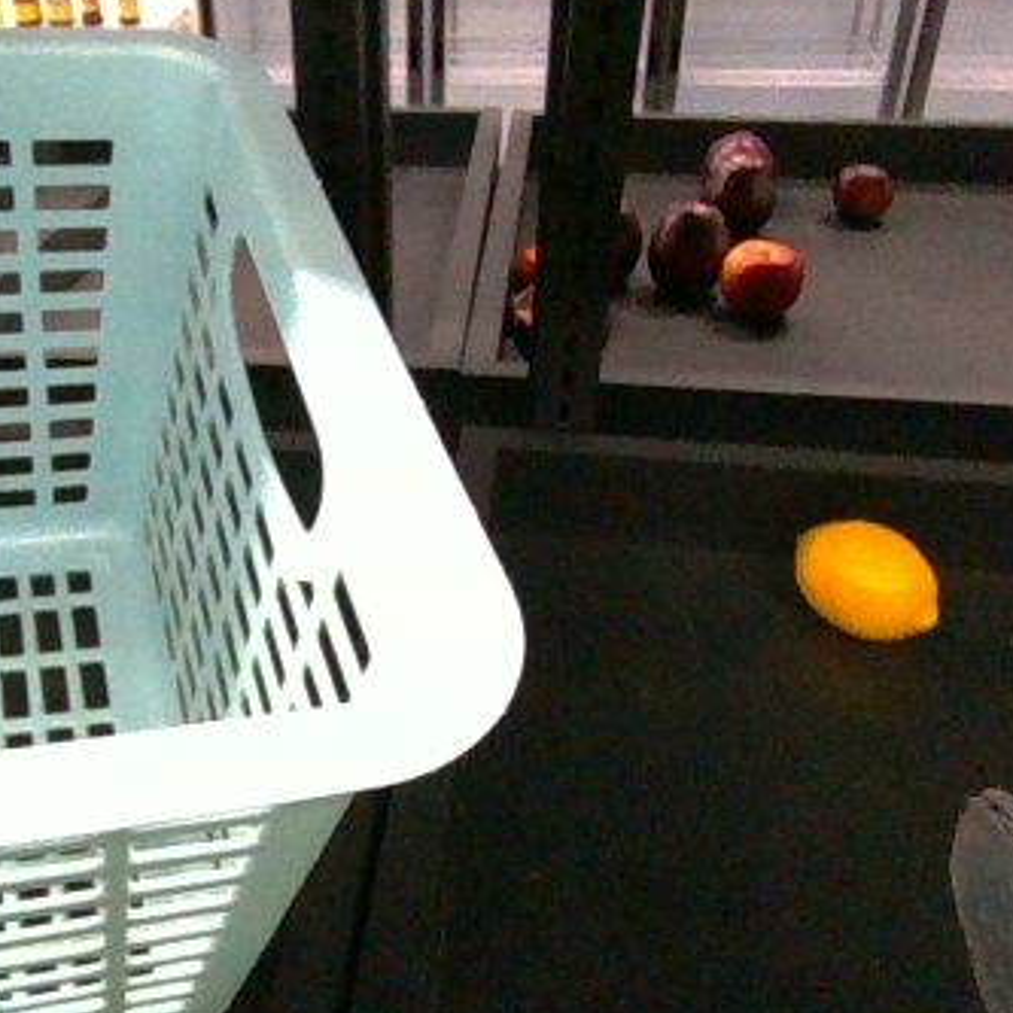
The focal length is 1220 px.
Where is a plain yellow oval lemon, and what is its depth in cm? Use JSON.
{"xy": [865, 582], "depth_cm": 74.5}
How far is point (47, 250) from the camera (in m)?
0.411
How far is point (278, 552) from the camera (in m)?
0.299
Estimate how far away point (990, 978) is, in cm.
9.5
